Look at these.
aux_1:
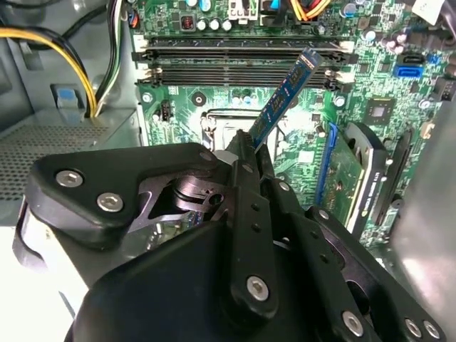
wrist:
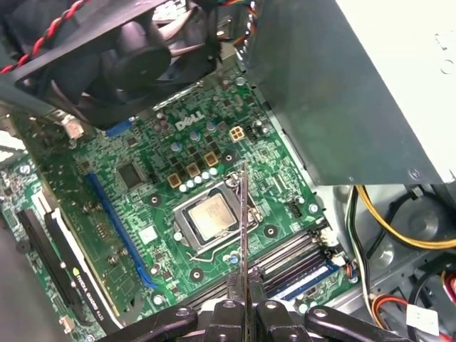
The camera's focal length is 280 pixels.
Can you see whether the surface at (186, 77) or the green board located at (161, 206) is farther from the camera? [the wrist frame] green board located at (161, 206)
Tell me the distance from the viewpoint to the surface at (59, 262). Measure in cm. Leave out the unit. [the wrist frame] 23.9
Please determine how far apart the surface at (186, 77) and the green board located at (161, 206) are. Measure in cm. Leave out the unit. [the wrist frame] 11.2
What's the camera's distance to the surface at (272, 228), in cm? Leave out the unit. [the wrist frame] 25.0
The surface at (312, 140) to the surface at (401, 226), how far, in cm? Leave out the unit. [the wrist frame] 13.6
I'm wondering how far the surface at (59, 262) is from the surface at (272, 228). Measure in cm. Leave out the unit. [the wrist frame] 18.4
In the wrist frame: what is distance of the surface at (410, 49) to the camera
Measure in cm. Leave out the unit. 11.5
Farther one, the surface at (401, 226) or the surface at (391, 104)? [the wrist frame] surface at (401, 226)
